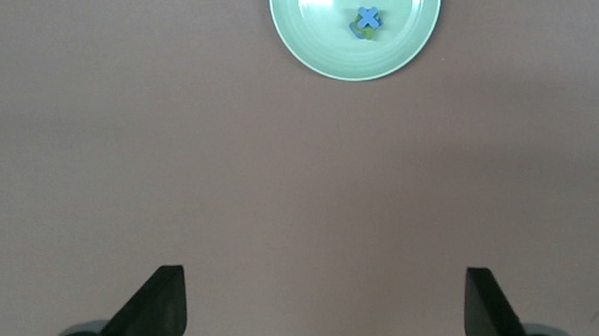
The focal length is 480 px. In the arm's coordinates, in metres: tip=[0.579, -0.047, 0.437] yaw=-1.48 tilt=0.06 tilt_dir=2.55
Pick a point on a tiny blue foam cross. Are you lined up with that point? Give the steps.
Tiny blue foam cross: at (368, 14)
Where the gripper would land: (360, 116)
Gap right in the picture ≈ 0.012 m
Gap up in the picture ≈ 0.124 m
Picture right, in the arm's axes = (cos(yaw), sin(yaw)) = (cos(-1.48), sin(-1.48)) = (0.091, -0.996)
Picture up, in the arm's axes = (-sin(yaw), cos(yaw)) = (0.996, 0.091)
Move = gap right × picture right + gap up × picture up = 0.012 × (0.091, -0.996) + 0.124 × (0.996, 0.091) = (0.125, -0.001) m
Target = tip + move = (0.579, -0.047) + (0.125, -0.001) = (0.704, -0.048) m
Length of the move = √(0.125² + (-0.001)²) = 0.125 m
Lined up (within 0.02 m)? 0.125 ≥ 0.02, so no
